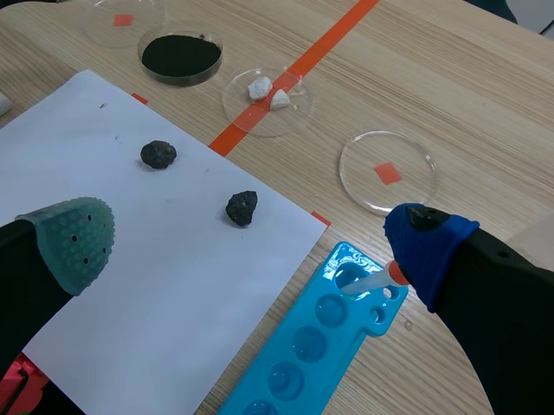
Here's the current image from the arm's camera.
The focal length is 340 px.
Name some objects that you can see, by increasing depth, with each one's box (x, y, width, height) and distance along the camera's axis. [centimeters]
black rock: [226, 191, 32, 36], 27.9 cm
white paper sheet: [0, 71, 325, 344], 28.0 cm
black rock: [140, 140, 37, 29], 29.9 cm
clear petri dish: [339, 131, 99, 84], 32.1 cm
white rock: [270, 89, 21, 22], 33.8 cm
clear petri dish: [222, 67, 90, 70], 33.9 cm
white rock: [248, 77, 25, 23], 34.0 cm
black powder: [142, 35, 80, 42], 36.6 cm
clear petri dish: [82, 0, 82, 48], 38.8 cm
clear petri dish: [138, 22, 85, 64], 39.0 cm

